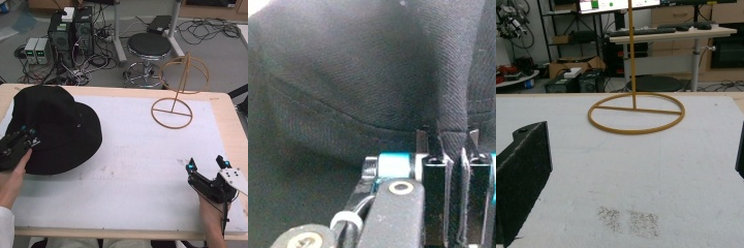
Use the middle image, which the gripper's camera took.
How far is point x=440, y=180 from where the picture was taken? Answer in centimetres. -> roughly 8.1 cm
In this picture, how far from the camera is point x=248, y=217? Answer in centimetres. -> roughly 13.7 cm
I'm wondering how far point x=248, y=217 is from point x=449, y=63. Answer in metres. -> roughly 0.112 m
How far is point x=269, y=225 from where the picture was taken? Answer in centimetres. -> roughly 13.5 cm
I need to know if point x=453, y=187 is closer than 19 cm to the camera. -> yes
